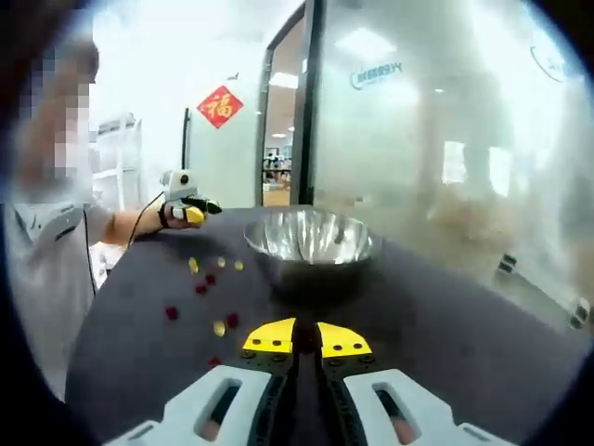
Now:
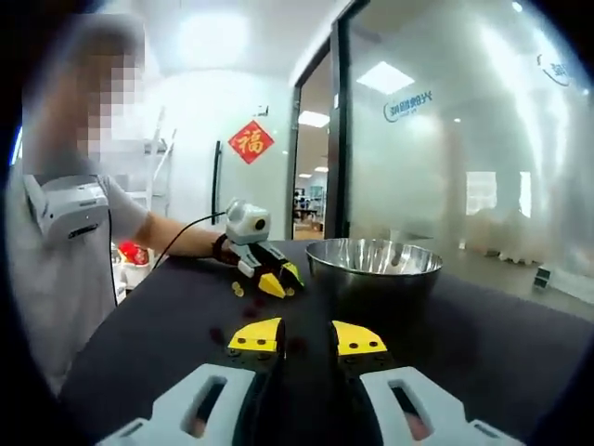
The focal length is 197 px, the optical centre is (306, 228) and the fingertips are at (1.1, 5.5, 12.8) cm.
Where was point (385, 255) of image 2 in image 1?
[327, 231]
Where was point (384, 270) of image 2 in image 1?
[325, 249]
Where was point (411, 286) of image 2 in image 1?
[345, 270]
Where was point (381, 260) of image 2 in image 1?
[323, 237]
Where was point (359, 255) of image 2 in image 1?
[302, 231]
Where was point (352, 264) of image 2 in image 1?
[295, 240]
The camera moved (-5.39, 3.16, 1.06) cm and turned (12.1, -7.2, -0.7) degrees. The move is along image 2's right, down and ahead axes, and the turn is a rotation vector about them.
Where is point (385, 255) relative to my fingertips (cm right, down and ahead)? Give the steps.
Same point in image 1: (327, 231)
Lens distortion: too large to triangulate
Estimated depth ~ 31.5 cm
Right of the camera ~ 13.5 cm
Down from the camera ~ 4.6 cm
From the fingertips = (right, down, depth) - fingertips = (13.5, 4.6, 31.5) - (1.1, 5.5, 12.8) = (12.4, -0.9, 18.7) cm
Between the fingers? no
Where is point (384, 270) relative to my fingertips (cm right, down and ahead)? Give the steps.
Same point in image 1: (325, 249)
Lens distortion: too large to triangulate
Estimated depth ~ 30.1 cm
Right of the camera ~ 12.8 cm
Down from the camera ~ 7.0 cm
From the fingertips = (right, down, depth) - fingertips = (12.8, 7.0, 30.1) - (1.1, 5.5, 12.8) = (11.7, 1.5, 17.3) cm
Between the fingers? no
